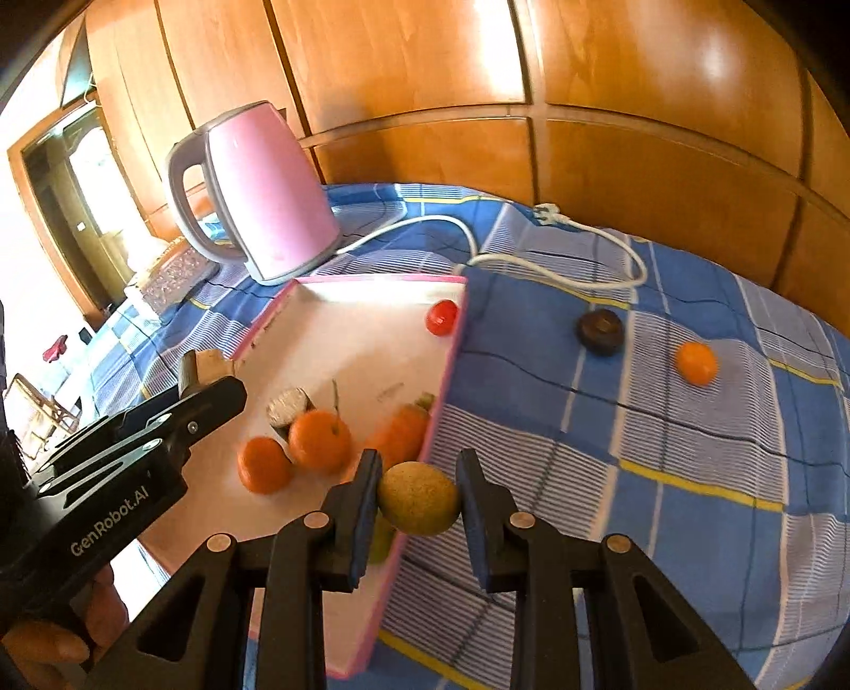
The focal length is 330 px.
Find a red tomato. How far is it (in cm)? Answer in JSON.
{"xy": [442, 317], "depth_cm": 25.0}
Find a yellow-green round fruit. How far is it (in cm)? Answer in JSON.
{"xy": [421, 503], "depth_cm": 9.6}
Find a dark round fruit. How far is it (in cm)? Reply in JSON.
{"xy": [601, 330], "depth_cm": 22.2}
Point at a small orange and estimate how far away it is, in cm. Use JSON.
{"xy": [696, 363], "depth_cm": 18.2}
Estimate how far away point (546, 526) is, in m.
0.073
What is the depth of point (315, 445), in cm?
18.0
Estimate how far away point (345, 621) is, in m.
0.135
